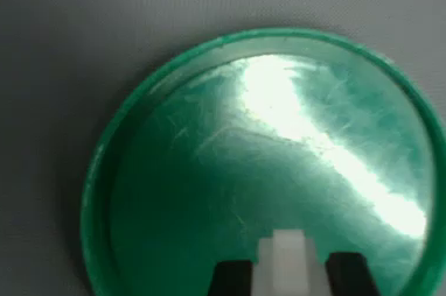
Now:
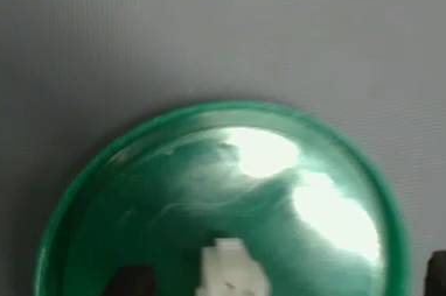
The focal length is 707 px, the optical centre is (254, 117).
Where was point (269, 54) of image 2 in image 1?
out of view
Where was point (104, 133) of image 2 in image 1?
[161, 50]
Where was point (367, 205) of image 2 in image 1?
[418, 143]
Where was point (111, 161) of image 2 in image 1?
[167, 79]
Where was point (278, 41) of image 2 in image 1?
out of view
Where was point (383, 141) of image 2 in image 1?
[440, 80]
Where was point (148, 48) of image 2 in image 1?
out of view
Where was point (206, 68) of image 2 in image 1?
out of view
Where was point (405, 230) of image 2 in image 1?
out of view
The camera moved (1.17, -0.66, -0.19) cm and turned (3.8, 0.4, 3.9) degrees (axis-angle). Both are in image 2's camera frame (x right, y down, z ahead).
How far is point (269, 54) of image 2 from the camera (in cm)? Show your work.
Match in image 1: out of view, so can't triangulate
Depth: about 16.6 cm
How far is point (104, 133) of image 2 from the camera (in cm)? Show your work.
Match in image 1: (161, 50)
Lens distortion: small
Without the rotation = (161, 50) rotated by (-3.8, -0.4, -3.9) degrees = (154, 104)
Parallax in x = 154 - 104 = 50 px
Pixels from centre = 154 - 254 = -100 px
Depth = (focal length * move right - pixels from centre * move ahead) / parallax = (707 * 1.17 - (-100) * (-0.19)) / 50 = (827.19 - 19) / 50 = 808.19 / 50 = 16.2 cm
